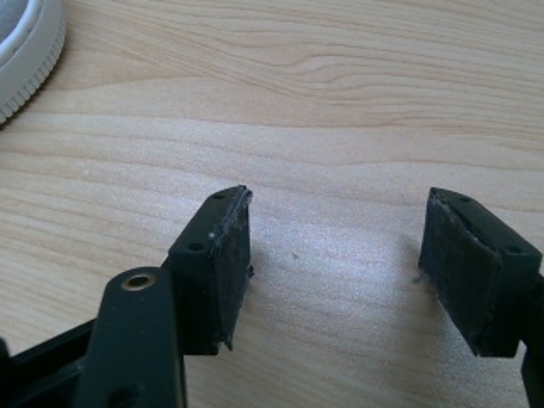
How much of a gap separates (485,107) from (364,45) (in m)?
0.055

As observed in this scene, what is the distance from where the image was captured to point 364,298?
0.101m

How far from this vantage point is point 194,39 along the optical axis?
16.0cm

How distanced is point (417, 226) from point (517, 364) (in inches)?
1.75

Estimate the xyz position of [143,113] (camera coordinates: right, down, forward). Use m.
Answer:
(-0.047, -0.034, 0.141)

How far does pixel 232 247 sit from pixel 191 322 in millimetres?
15

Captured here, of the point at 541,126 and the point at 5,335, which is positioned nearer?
the point at 5,335

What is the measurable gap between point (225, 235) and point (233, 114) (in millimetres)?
80

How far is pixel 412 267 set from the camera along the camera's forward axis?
104mm

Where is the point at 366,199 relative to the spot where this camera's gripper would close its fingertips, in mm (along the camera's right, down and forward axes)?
(11, -8, 5)

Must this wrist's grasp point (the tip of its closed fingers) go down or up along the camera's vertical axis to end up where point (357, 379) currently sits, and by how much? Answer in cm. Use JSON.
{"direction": "down", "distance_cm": 3.8}

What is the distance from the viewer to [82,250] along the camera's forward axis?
0.115m

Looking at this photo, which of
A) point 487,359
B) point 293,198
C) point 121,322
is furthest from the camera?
point 293,198

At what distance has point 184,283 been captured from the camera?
0.064 meters

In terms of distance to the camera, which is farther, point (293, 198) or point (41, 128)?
point (41, 128)

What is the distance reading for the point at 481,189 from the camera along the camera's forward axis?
0.115m

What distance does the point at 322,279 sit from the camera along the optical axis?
105 millimetres

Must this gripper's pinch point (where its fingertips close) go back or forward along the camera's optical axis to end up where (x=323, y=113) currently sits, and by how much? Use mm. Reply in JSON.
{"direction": "forward", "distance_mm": 24}

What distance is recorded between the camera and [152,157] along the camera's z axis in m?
0.130

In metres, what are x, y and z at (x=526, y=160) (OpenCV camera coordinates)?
(0.088, -0.015, 0.119)

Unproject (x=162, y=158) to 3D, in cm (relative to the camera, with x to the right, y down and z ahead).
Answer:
(-3.7, -1.5, 13.0)

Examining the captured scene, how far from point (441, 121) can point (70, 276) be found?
131mm

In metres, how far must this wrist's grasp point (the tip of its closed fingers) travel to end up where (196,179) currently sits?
0.048

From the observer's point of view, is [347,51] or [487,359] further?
[347,51]

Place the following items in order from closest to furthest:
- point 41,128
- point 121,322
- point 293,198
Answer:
point 121,322
point 293,198
point 41,128

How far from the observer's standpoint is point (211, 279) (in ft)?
0.209

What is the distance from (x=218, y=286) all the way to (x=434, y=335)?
64 millimetres
